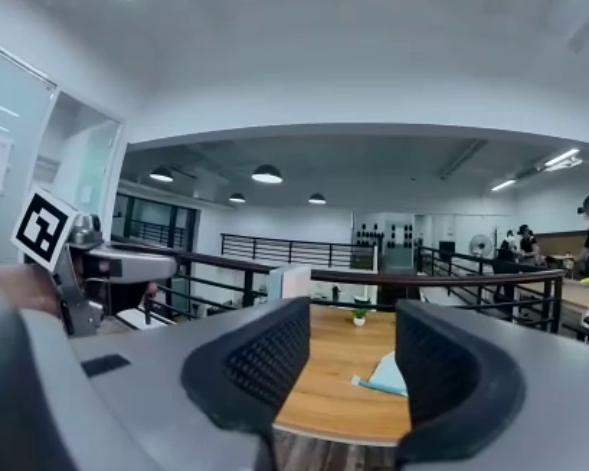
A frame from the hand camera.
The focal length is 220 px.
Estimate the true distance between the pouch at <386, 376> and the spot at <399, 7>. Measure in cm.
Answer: Best guess: 280.2 centimetres.
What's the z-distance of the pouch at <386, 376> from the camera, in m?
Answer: 0.670 metres from the camera.
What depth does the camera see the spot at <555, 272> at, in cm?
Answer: Looks like 91.2 centimetres.
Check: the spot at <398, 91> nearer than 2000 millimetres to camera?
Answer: Yes
